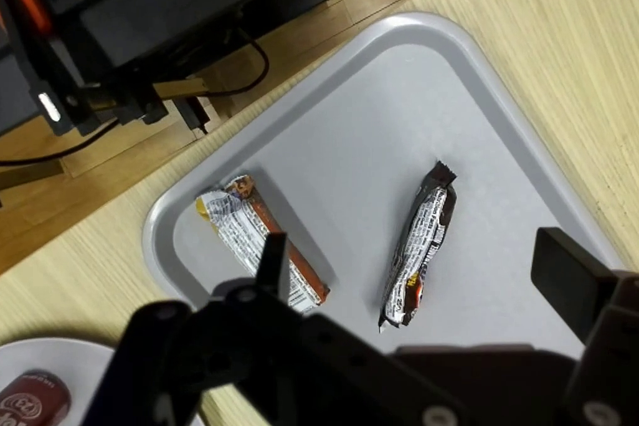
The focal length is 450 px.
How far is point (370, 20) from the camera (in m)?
1.016
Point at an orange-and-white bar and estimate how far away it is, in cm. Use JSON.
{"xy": [247, 227], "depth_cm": 34.1}
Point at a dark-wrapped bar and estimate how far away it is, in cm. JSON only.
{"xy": [419, 246], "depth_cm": 34.4}
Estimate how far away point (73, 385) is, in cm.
41.9
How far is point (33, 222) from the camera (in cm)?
116.4
